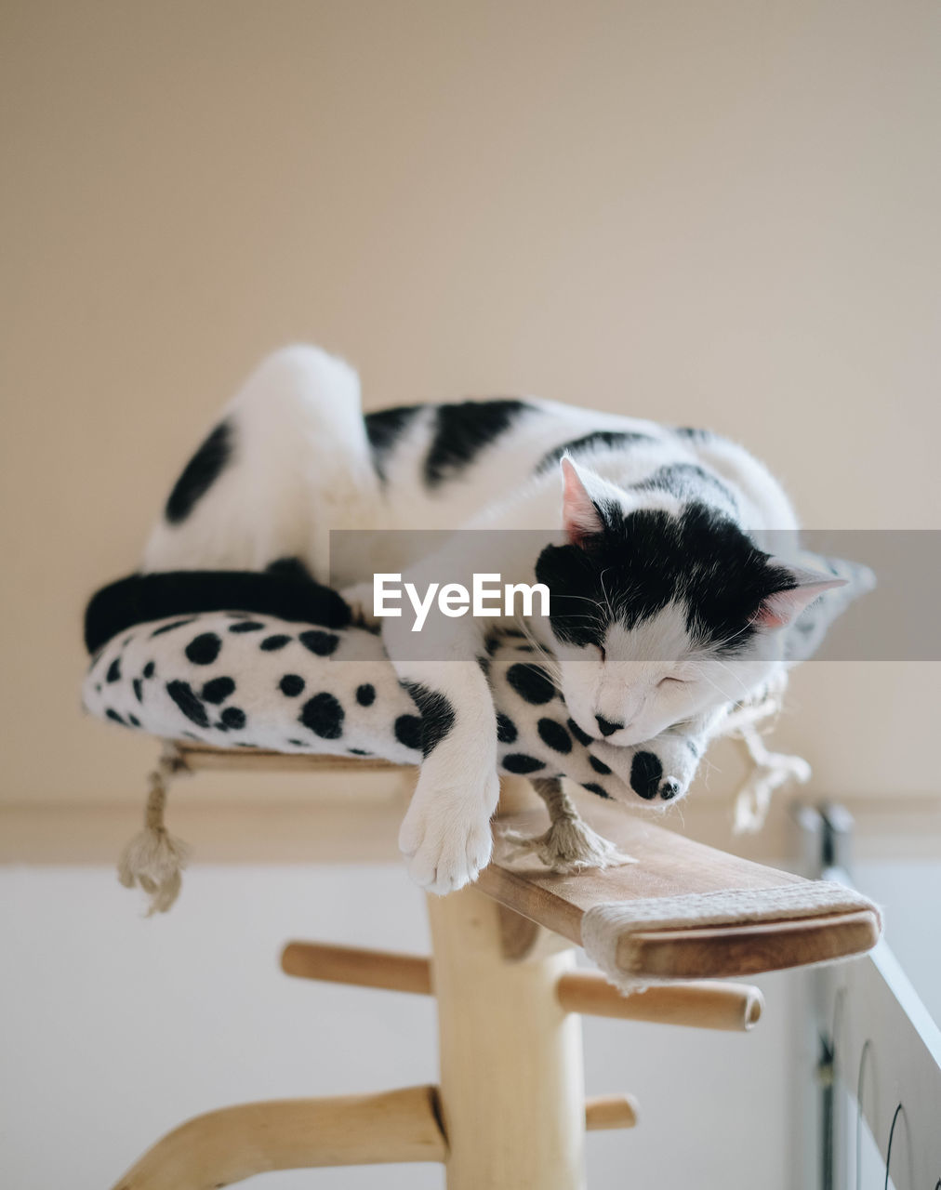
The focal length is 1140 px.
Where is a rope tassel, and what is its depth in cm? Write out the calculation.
Position in the image: (156, 845)
Edge pixels: (150, 915), (165, 752)
Span in pixels = √((165 − 150)² + (915 − 752)²) = 164 px
Physical span ≈ 9.3 cm
Distance = focal length × physical span ÷ span in pixels = 1140 × 9.3 ÷ 164 = 64.6 cm
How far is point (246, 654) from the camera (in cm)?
58.0
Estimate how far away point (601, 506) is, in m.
0.546
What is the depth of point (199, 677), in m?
0.579
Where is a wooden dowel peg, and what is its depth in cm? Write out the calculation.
Position in the image: (664, 1002)
Edge pixels: (557, 993), (759, 1010)
Span in pixels = √((759 − 557)² + (1010 − 993)²) = 203 px
Physical span ≈ 11.0 cm
Distance = focal length × physical span ÷ span in pixels = 1140 × 11.0 ÷ 203 = 61.8 cm
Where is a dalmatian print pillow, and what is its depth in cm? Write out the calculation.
Position in the image: (350, 702)
Edge pixels: (93, 659), (697, 760)
Span in pixels = √((697 − 93)² + (760 − 659)²) = 612 px
Physical span ≈ 30.5 cm
Distance = focal length × physical span ÷ span in pixels = 1140 × 30.5 ÷ 612 = 56.8 cm
